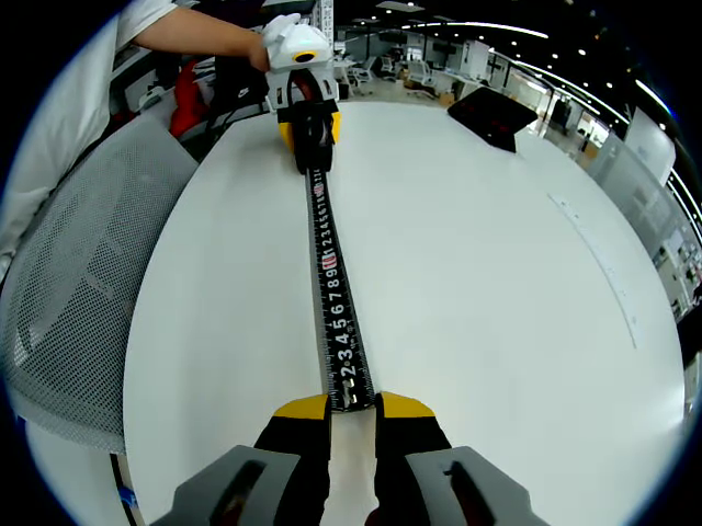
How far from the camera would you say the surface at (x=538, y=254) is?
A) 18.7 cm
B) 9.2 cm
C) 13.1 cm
A
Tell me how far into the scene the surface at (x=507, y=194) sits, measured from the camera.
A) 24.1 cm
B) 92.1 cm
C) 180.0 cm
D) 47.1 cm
A
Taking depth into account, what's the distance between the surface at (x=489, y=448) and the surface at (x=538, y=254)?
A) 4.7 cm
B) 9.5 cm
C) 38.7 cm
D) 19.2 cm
D
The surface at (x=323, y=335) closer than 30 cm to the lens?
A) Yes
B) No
A
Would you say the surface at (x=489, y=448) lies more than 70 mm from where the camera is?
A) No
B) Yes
B
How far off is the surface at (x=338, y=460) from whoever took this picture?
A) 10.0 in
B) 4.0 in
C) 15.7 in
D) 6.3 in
B
